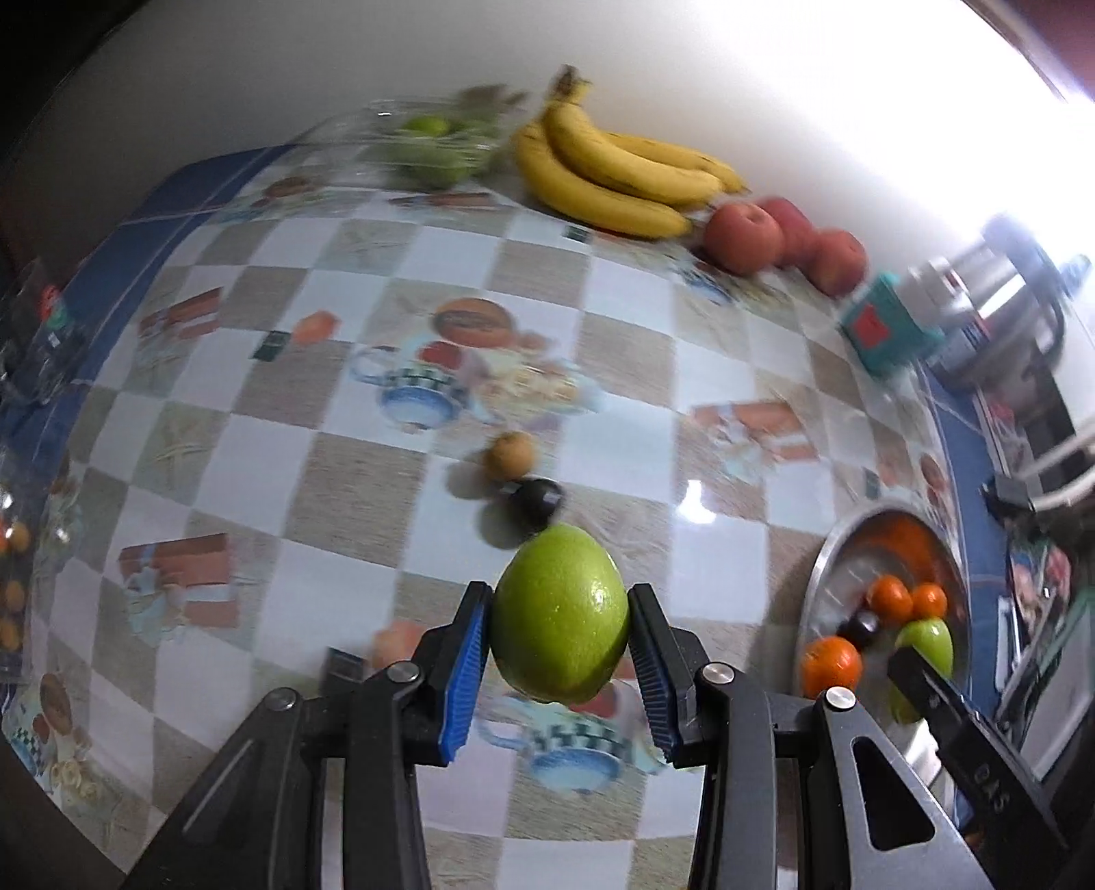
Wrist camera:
the green fruit seen at (560, 598) width, estimated (cm) ... 3.5
the green fruit seen at (560, 598) depth from viewpoint (cm) ... 10.0
the green fruit seen at (560, 598) ↔ the steel bowl seen at (887, 536) distance (cm) ... 28.1
